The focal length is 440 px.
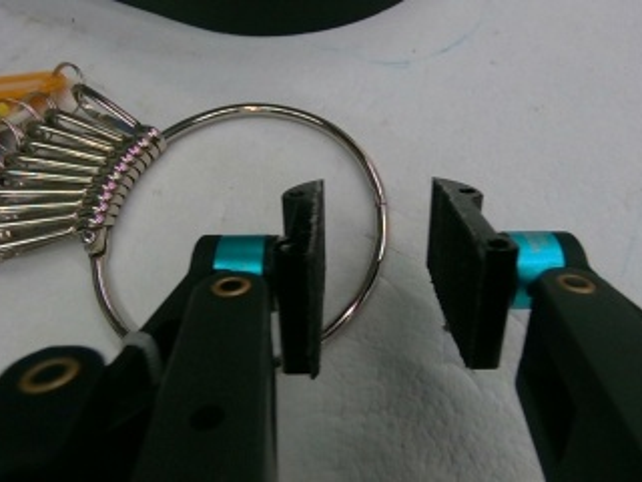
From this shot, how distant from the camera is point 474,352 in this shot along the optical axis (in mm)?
76

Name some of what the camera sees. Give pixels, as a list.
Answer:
- key ring [374, 215]

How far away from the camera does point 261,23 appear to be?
164 millimetres

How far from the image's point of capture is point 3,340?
11.8cm

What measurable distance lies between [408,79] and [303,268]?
10.2cm

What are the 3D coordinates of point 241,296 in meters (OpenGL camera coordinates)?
(-0.012, -0.009, -0.070)

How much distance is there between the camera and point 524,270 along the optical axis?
0.07 metres

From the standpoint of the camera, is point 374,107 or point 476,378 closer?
point 476,378

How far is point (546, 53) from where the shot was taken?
0.496 ft

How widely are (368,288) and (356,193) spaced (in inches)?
1.21

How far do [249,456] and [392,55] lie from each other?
0.485 ft

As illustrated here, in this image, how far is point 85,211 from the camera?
0.13m

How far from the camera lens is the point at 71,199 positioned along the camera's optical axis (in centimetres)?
13.1

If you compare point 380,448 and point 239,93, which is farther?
point 239,93

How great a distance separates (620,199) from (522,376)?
79 millimetres

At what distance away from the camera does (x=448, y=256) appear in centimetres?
8.6

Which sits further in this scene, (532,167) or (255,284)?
(532,167)

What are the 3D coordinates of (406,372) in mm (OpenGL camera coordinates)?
(21, -32, -104)
